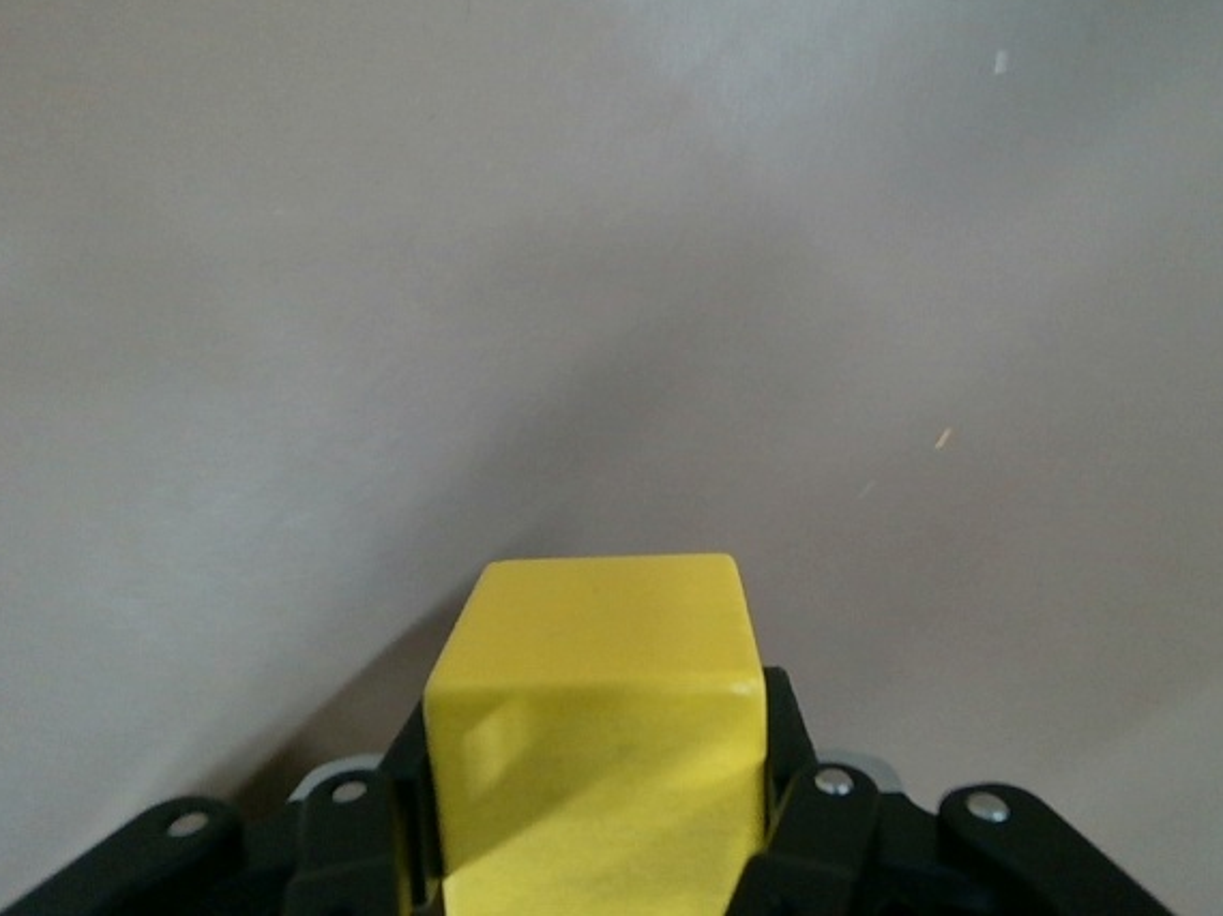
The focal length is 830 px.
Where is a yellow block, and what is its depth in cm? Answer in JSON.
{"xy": [597, 700], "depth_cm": 12.5}
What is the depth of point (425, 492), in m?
0.421
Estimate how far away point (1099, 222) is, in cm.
37.7
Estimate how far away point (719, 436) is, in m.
0.410
